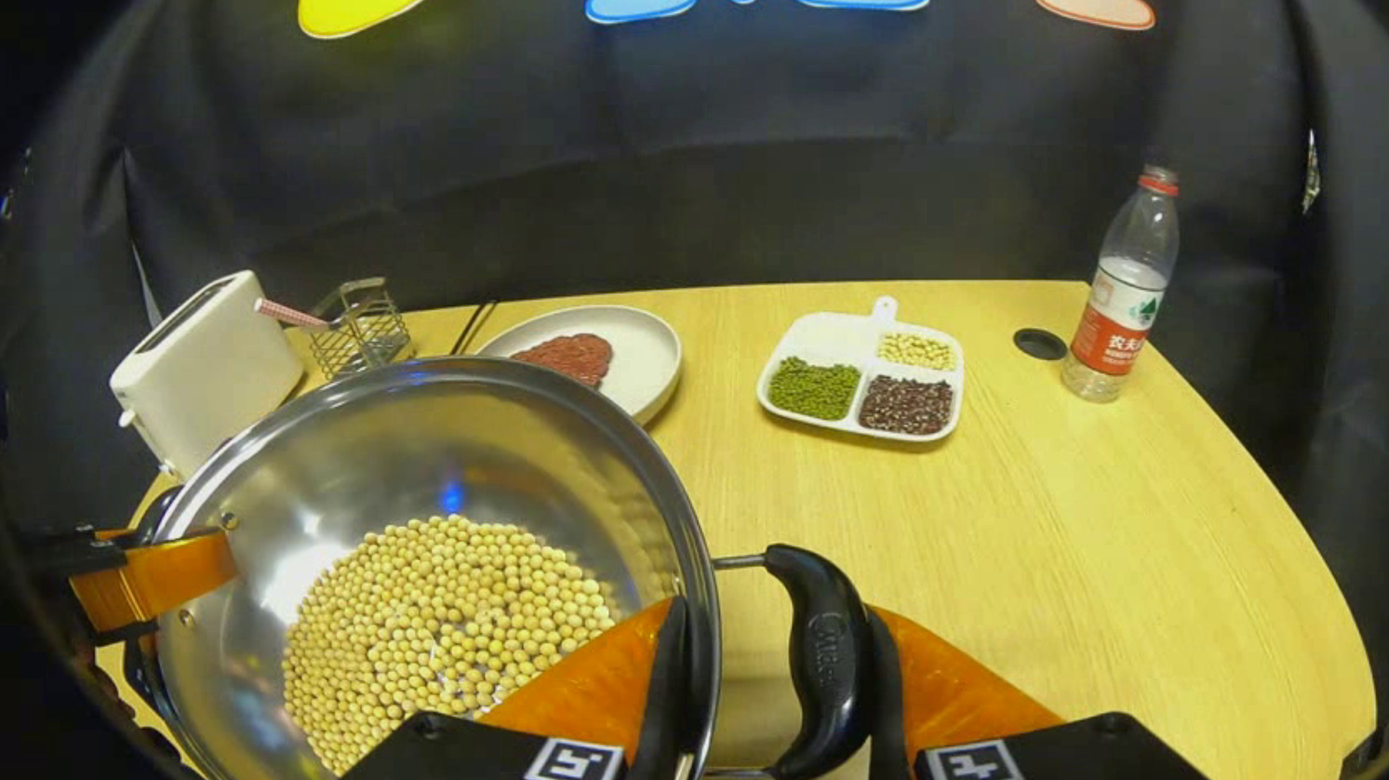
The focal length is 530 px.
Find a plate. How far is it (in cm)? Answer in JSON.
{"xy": [829, 335], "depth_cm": 48.2}
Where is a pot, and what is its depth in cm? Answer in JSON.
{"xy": [467, 435], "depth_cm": 22.9}
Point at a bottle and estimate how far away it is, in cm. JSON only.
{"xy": [1141, 244], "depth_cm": 33.1}
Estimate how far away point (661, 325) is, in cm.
48.1
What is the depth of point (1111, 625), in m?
0.24
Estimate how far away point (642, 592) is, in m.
0.19
